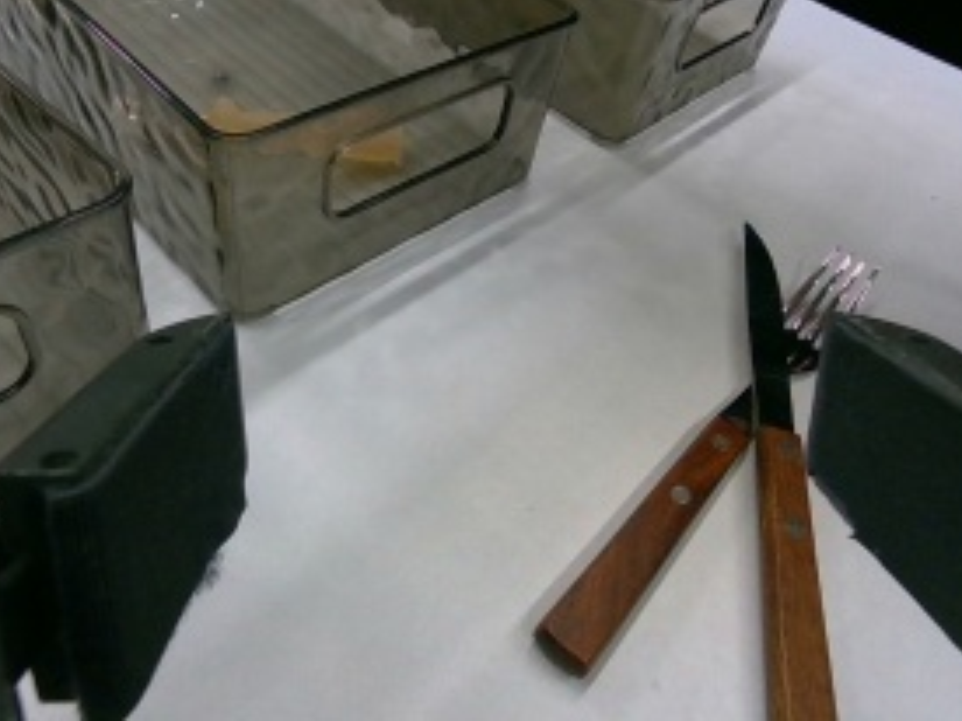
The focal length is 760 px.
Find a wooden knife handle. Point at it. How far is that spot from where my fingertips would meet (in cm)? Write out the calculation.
Where the fingertips would meet: pixel (533, 352), depth: about 11.4 cm
Wooden knife handle: pixel (578, 628), depth: about 19.2 cm
Forward = object depth - fingertip depth = 19.2 - 11.4 = 7.8 cm
Right of the fingertips: about 1.8 cm
Down from the fingertips: about 7.5 cm
Straight-line distance = sqrt(forward^2 + right^2 + down^2) = sqrt(7.8^2 + 1.8^2 + 7.5^2) = 11.0 cm
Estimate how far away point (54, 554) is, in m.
0.062
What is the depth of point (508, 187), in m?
0.326
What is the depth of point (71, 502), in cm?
6.1
